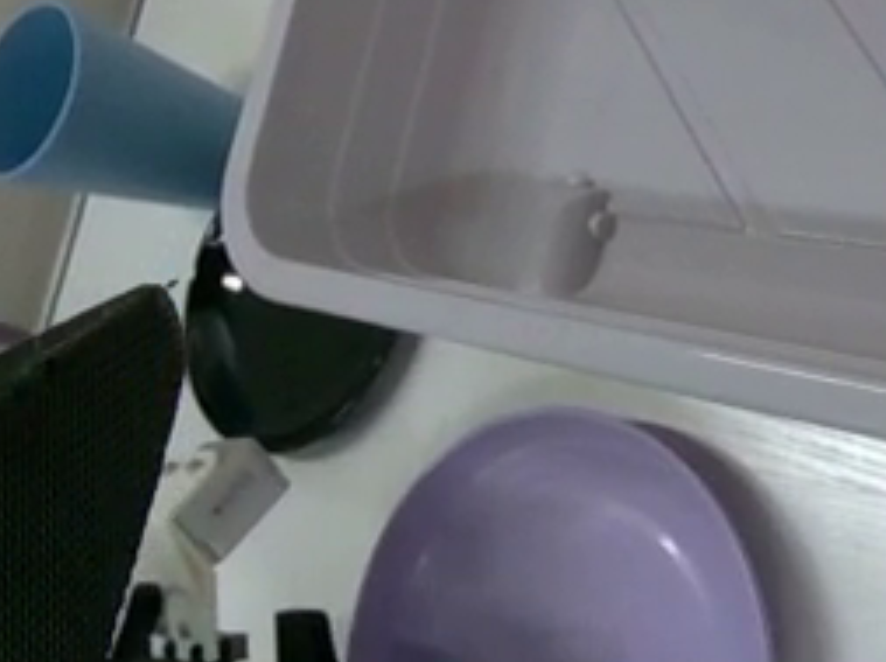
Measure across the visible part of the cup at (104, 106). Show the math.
True span ≈ 7.3 cm
Edges: (85, 189), (122, 36)
Apparent span = sqrt((122 - 85)^2 + (189 - 36)^2) = 157 px
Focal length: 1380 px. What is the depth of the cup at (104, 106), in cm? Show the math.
Distance = focal length * true span / apparent span = 1380 * 7.3 / 157 = 64.2 cm
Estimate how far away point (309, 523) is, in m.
0.628
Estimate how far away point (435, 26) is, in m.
0.607
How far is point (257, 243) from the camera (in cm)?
53.0
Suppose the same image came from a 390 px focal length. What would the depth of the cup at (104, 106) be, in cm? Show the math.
Distance = focal length * true span / apparent span = 390 * 7.3 / 157 = 18.1 cm
